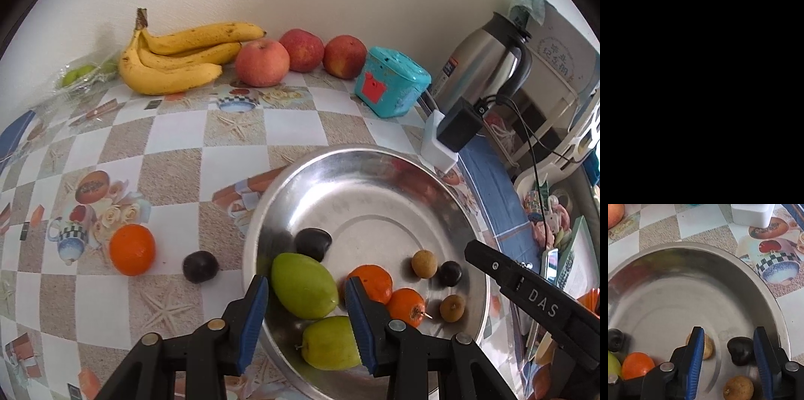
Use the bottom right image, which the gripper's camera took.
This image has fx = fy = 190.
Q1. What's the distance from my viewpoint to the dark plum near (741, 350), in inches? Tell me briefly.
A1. About 5.9 inches.

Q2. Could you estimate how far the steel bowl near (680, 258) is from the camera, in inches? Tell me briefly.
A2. Looks like 8.0 inches.

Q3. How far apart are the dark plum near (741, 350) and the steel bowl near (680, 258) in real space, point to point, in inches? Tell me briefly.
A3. Estimated: 4.7 inches.

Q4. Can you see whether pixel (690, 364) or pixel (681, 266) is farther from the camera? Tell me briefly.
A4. Pixel (681, 266) is further.

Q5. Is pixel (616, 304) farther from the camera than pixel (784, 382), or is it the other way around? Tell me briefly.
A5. Pixel (616, 304) sits farther back.

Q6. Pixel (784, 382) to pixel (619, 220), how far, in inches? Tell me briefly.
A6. Approximately 14.2 inches.

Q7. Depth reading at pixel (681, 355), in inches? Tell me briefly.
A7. Somewhere near 3.6 inches.

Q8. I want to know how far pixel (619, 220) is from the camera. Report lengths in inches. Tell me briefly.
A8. That's 12.0 inches.

